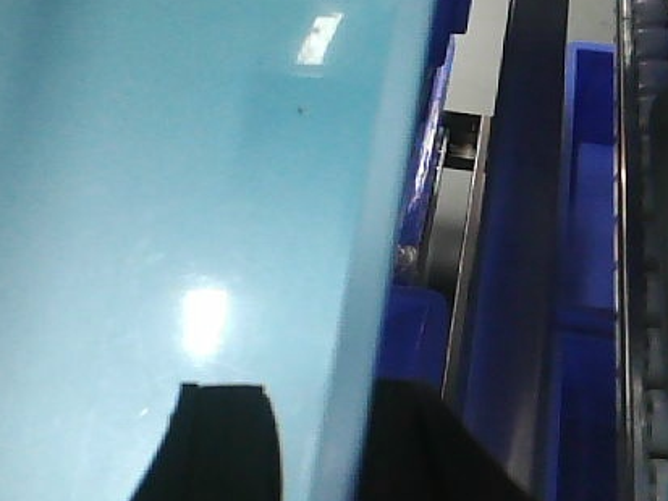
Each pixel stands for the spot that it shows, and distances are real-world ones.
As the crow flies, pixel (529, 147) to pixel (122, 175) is 305 millimeters.
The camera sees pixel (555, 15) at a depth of 570 millimeters.
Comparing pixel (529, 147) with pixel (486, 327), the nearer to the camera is pixel (486, 327).
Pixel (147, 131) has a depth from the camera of 216 millimeters.
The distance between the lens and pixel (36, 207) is 213 millimeters.
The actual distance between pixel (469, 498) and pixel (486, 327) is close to 313 millimeters.
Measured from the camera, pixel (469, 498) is 86 millimeters away.
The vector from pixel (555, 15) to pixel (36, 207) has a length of 455 millimeters.
